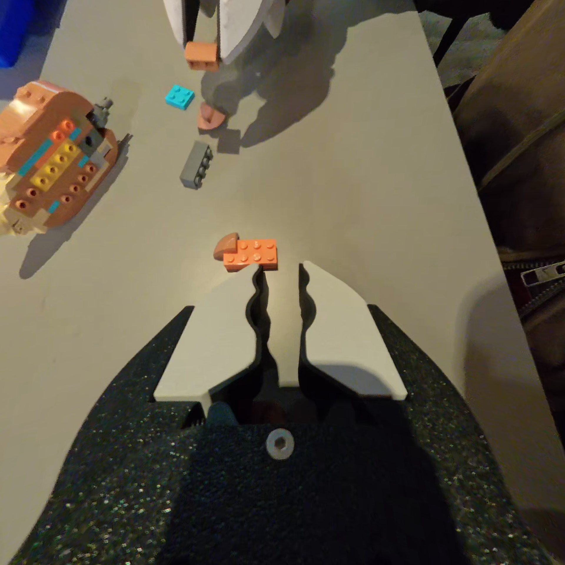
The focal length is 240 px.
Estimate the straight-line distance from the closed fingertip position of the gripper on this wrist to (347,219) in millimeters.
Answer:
61

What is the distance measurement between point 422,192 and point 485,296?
83 millimetres

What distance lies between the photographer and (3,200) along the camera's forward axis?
0.12 metres

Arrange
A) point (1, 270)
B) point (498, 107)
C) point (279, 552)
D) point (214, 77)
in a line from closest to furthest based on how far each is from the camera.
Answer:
point (279, 552) < point (1, 270) < point (498, 107) < point (214, 77)

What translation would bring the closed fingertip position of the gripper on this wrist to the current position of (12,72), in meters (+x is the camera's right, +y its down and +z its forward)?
(-0.205, -0.151, 0.037)

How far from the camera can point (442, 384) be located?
65mm

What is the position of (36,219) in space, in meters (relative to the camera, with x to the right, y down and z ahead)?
(-0.139, -0.036, 0.134)

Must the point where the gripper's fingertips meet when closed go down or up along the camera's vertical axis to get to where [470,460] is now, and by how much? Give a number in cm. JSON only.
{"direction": "down", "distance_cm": 4.7}

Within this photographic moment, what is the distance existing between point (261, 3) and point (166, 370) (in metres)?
0.17

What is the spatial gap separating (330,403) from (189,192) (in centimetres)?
15.6

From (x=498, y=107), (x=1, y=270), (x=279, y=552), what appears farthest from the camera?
(x=498, y=107)

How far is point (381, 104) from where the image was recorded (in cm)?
19.3

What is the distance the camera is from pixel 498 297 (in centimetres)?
15.5

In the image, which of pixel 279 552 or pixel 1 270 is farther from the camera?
pixel 1 270

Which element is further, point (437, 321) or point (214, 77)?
point (214, 77)

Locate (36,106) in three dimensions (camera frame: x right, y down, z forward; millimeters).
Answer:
(-121, -87, 117)

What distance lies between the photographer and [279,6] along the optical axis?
0.476 feet

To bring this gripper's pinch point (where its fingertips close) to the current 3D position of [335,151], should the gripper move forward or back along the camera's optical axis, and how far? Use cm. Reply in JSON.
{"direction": "forward", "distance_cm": 3.5}

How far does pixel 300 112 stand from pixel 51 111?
15.5 cm

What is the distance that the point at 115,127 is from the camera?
0.571 feet

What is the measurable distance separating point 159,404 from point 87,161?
0.16 meters

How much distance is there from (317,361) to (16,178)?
0.557 ft

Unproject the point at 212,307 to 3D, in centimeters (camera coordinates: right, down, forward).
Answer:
(-2.8, 1.0, 9.3)

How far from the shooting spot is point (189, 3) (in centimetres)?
12.1

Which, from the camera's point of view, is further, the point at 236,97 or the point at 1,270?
the point at 236,97

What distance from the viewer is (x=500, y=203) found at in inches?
6.88

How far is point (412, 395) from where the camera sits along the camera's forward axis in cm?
6.3
